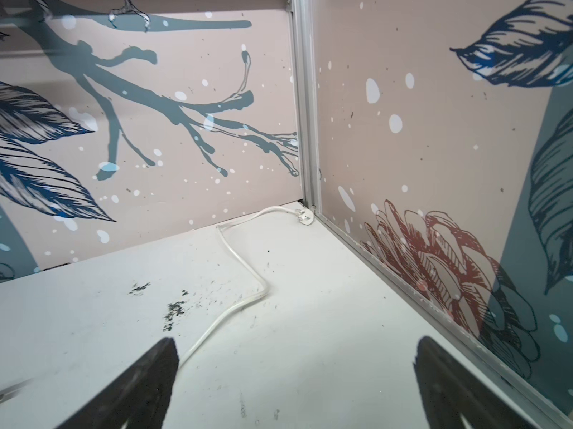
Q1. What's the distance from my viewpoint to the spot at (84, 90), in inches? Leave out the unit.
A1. 16.5

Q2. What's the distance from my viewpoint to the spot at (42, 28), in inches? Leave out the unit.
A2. 14.8

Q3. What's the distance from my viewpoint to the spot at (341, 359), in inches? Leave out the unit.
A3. 10.0

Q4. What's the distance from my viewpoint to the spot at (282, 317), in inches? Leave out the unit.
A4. 12.2

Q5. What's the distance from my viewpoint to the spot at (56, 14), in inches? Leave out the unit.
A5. 14.8

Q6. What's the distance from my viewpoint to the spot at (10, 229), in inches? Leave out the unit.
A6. 17.6

